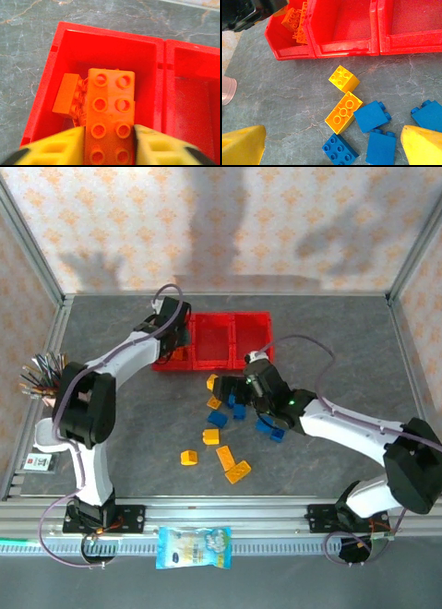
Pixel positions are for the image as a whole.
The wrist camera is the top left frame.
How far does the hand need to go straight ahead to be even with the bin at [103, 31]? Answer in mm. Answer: 90
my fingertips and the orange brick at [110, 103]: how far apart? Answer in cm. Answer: 2.4
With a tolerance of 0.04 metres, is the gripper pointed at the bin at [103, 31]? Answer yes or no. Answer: No
